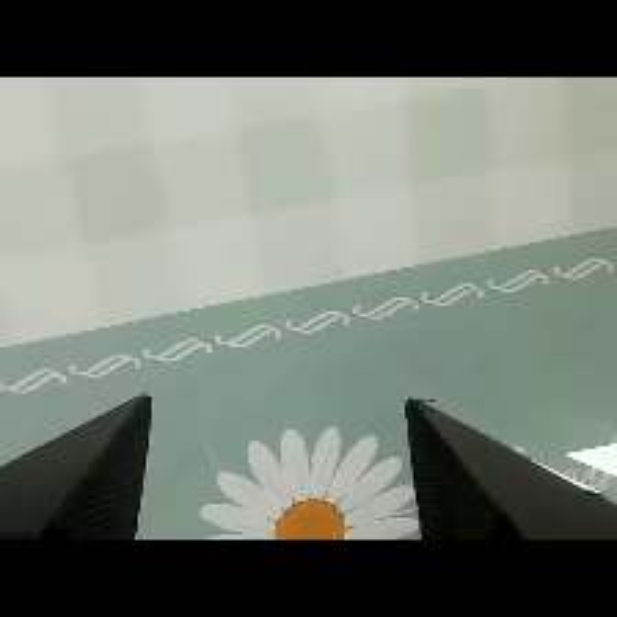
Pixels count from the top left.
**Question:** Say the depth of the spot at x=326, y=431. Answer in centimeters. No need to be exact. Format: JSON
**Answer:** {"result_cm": 34}

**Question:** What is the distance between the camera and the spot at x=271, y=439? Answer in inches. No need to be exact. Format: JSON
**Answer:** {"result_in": 13}

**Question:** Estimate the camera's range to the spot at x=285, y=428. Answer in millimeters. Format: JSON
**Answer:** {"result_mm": 336}

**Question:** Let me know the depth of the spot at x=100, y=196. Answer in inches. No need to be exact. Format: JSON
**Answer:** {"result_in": 12}

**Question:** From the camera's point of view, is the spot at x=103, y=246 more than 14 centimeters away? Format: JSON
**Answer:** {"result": true}

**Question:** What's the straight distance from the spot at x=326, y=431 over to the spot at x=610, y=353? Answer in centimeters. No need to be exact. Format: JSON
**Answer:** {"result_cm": 16}

